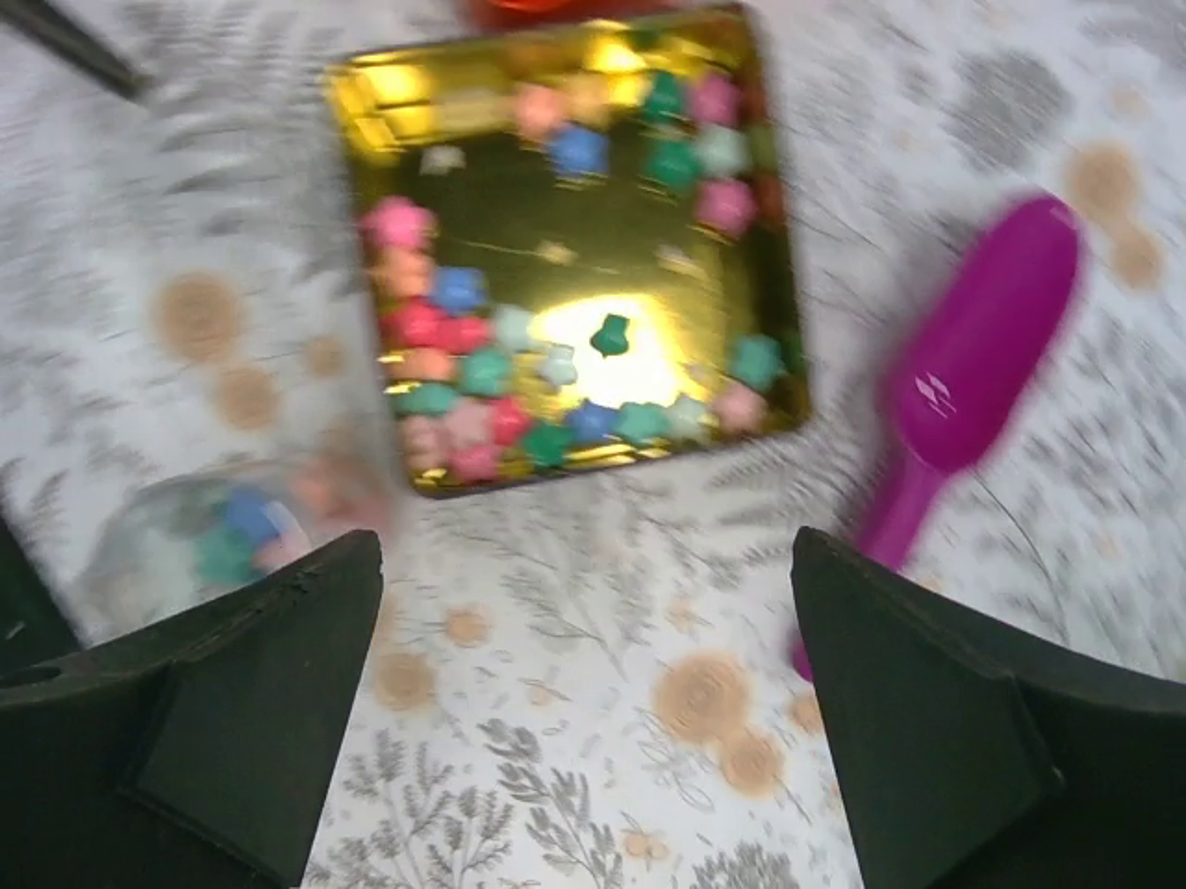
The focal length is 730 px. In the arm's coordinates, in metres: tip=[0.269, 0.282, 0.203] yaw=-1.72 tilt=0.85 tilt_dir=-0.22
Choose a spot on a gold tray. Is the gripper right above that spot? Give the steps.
Gold tray: pixel (401, 102)
Spot straight below the gripper: (556, 484)
Gap right in the picture ≈ -0.067 m
Gap up in the picture ≈ 0.162 m
Picture right, in the arm's axes = (cos(yaw), sin(yaw)) = (cos(-1.72), sin(-1.72)) = (-0.149, -0.989)
Picture up, in the arm's axes = (-sin(yaw), cos(yaw)) = (0.989, -0.149)
Move = gap right × picture right + gap up × picture up = -0.067 × (-0.149, -0.989) + 0.162 × (0.989, -0.149) = (0.170, 0.042) m
Target = tip + move = (0.269, 0.282) + (0.170, 0.042) = (0.439, 0.324) m
Length of the move = √(0.170² + 0.042²) = 0.175 m
Lined up (within 0.02 m)? 0.175 ≥ 0.02, so no
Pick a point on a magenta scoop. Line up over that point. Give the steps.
Magenta scoop: pixel (957, 380)
Spot straight below the gripper: (556, 484)
Gap right in the picture ≈ 0.174 m
Gap up in the picture ≈ 0.048 m
Picture right, in the arm's axes = (cos(yaw), sin(yaw)) = (cos(-1.72), sin(-1.72)) = (-0.149, -0.989)
Picture up, in the arm's axes = (-sin(yaw), cos(yaw)) = (0.989, -0.149)
Move = gap right × picture right + gap up × picture up = 0.174 × (-0.149, -0.989) + 0.048 × (0.989, -0.149) = (0.022, -0.179) m
Target = tip + move = (0.269, 0.282) + (0.022, -0.179) = (0.291, 0.103) m
Length of the move = √(0.022² + (-0.179)²) = 0.180 m
Already lined up (within 0.02 m)? 0.180 ≥ 0.02, so no
